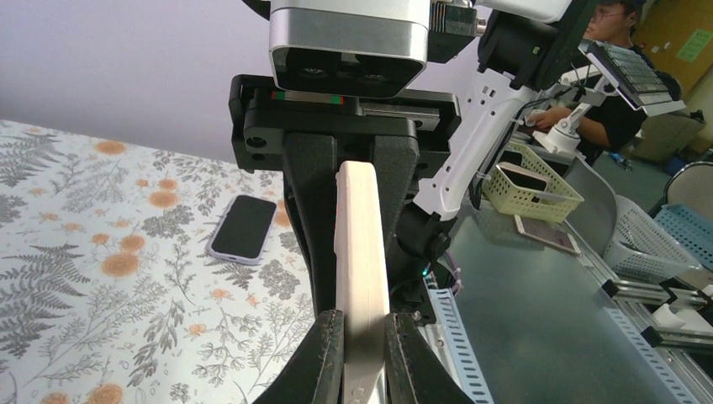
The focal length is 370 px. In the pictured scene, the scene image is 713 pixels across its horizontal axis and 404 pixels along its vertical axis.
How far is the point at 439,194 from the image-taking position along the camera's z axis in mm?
480

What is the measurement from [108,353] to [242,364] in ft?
0.454

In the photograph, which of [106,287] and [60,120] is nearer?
[106,287]

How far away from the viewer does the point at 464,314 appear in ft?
1.891

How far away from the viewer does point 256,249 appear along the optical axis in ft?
1.789

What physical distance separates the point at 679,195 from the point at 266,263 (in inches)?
63.58

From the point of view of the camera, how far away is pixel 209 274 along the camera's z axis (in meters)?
0.497

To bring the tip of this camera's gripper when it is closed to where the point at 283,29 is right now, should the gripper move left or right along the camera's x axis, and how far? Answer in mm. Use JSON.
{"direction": "left", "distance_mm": 20}

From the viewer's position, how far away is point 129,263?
472mm

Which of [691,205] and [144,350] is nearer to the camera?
[144,350]

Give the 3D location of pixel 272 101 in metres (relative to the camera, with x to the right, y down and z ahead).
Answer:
(-0.034, -0.040, 0.147)

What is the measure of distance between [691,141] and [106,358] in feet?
16.651

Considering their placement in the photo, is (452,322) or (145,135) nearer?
(452,322)

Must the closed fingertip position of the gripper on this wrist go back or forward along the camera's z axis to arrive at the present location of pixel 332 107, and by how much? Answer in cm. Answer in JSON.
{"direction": "forward", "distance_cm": 5.5}

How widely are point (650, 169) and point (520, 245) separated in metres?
4.724

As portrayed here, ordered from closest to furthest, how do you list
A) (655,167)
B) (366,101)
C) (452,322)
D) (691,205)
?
1. (366,101)
2. (452,322)
3. (691,205)
4. (655,167)

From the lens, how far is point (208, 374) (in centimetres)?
39.2

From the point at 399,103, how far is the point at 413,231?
0.362 m

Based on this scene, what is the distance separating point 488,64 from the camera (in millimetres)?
426

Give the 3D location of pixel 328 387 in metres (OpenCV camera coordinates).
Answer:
(-0.005, 0.031, 0.060)

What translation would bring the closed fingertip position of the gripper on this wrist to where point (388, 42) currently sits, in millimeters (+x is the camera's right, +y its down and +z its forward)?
(6, -75, -3)

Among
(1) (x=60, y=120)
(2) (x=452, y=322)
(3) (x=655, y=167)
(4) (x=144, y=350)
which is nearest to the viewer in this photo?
(4) (x=144, y=350)

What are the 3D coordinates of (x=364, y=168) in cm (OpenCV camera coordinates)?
(0.2, -1.1, 12.7)

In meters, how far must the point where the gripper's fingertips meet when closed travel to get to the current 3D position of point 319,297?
0.047

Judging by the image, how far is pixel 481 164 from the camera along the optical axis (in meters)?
0.463

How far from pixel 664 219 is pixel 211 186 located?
1623 millimetres

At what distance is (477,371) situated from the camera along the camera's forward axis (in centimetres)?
49.6
